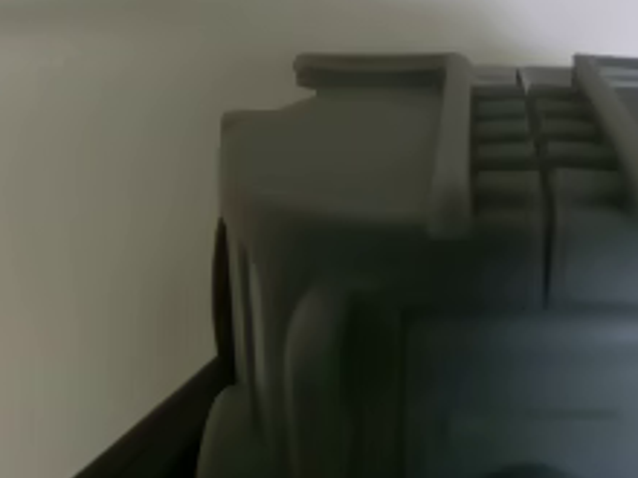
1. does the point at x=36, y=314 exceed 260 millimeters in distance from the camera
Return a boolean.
false
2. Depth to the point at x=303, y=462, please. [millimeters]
about 62 millimeters
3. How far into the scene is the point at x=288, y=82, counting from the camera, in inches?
about 6.5 inches
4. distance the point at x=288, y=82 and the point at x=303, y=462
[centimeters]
about 11.1 centimeters
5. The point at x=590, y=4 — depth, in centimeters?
about 15.8 centimeters
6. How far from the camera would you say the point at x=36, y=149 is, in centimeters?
about 17.0 centimeters
